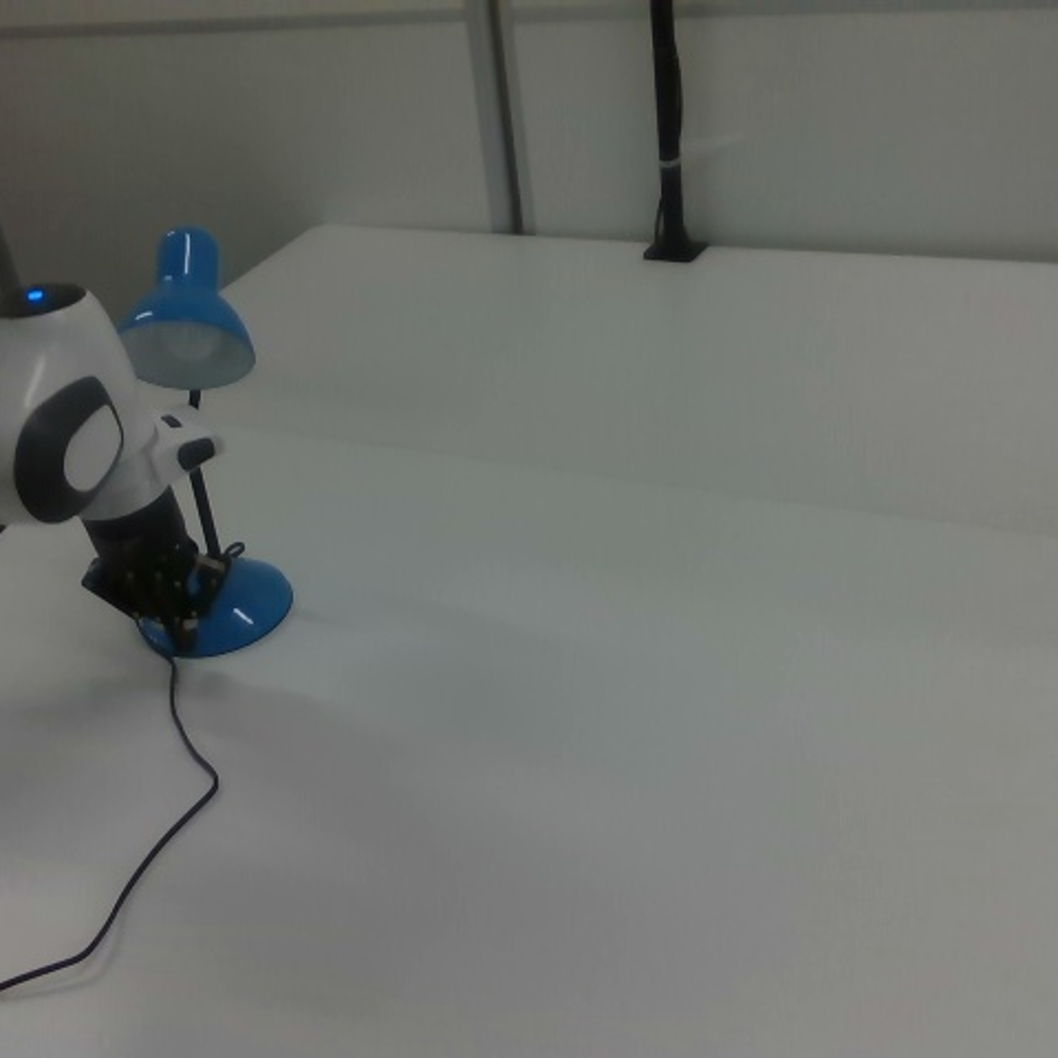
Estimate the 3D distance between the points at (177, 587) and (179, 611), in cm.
2.8
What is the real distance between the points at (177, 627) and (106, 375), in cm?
28.0
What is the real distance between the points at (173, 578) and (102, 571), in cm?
6.6
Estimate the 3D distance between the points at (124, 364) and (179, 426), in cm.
8.3
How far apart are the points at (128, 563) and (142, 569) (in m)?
0.041
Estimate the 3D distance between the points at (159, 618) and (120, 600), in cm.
3.6
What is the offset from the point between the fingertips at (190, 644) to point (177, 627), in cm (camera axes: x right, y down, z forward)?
-0.8, -1.7, -1.5
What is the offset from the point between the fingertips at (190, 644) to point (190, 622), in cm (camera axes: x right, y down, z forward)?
0.7, -2.2, -3.1
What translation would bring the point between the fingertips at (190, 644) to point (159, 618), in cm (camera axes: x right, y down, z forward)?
-1.9, -2.6, -3.7
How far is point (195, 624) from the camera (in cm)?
116.1
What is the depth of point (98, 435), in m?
0.940
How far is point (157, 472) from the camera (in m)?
1.038
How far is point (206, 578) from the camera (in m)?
1.117
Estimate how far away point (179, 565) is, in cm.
110.5
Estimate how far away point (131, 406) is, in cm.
100.9
